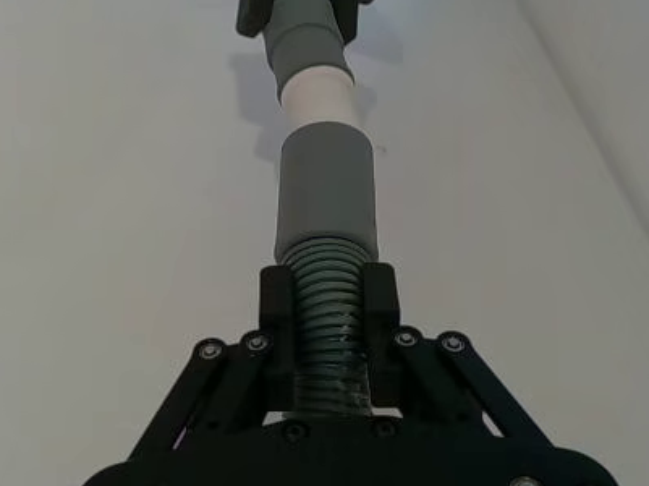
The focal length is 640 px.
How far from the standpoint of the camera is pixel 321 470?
4.57 inches

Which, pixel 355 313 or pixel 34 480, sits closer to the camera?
pixel 355 313

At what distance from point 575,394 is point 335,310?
0.230 meters

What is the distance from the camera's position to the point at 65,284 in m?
0.264

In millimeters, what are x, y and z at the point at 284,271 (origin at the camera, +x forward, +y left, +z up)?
(169, 11, -7)

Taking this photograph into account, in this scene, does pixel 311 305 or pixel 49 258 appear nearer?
pixel 311 305

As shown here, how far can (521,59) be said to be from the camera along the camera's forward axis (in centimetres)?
55.2

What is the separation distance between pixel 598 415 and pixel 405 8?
1.187 feet

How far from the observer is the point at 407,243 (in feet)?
1.197

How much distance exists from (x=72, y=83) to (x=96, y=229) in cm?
10.4

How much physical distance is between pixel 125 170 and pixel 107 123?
0.116 ft

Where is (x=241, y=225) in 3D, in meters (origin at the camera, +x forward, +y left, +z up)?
(0.315, 0.041, 0.009)

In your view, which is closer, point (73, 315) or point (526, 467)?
point (526, 467)

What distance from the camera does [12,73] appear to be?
33.2cm

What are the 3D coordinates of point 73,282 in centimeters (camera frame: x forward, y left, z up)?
(26.6, 10.6, -1.7)

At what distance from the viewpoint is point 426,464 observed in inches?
4.62

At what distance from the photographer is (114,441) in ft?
0.773

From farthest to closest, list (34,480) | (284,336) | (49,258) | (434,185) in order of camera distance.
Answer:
(434,185) > (49,258) > (34,480) > (284,336)

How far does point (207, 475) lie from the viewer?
0.116 m

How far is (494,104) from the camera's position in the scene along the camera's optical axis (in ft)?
1.600

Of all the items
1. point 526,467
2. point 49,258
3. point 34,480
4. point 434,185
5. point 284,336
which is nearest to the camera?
point 526,467

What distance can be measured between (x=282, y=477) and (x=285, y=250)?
74 millimetres

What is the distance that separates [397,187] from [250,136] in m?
0.097
